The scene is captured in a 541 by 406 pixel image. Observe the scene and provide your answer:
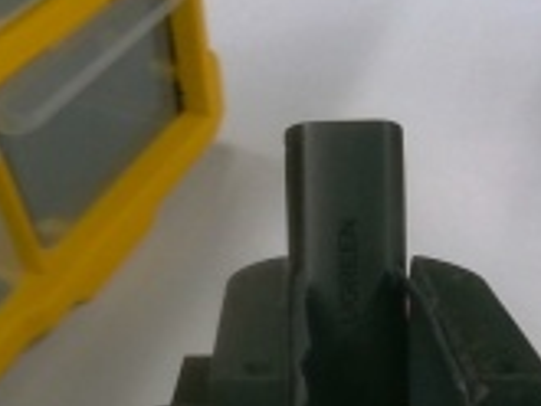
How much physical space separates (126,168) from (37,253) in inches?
2.70

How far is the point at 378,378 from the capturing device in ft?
0.289

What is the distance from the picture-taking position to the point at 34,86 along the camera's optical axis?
25.2 centimetres

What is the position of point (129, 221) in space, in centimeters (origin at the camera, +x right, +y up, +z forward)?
(-6.3, -0.9, 31.9)

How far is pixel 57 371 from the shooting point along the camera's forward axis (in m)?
0.282

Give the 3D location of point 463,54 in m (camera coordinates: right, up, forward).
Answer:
(0.120, 0.091, 0.448)

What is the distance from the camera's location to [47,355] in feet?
0.945

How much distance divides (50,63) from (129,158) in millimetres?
84

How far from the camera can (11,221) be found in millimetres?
269

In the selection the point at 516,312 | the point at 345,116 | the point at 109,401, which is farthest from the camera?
the point at 345,116

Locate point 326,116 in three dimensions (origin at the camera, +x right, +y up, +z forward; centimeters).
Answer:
(3.1, 4.8, 40.4)

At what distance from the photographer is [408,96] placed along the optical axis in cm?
41.5

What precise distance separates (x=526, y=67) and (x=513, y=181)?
10.9 cm

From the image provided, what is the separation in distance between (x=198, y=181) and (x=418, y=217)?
111 mm

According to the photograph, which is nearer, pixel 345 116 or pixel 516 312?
pixel 516 312

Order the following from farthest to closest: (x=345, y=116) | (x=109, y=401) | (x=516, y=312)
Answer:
(x=345, y=116)
(x=516, y=312)
(x=109, y=401)

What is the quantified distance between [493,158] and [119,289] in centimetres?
20.2

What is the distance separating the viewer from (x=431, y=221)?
340 mm

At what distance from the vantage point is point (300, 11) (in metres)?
0.491

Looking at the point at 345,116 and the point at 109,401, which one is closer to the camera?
the point at 109,401

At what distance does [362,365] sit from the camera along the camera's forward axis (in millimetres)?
88

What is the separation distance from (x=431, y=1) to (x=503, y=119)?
135 mm
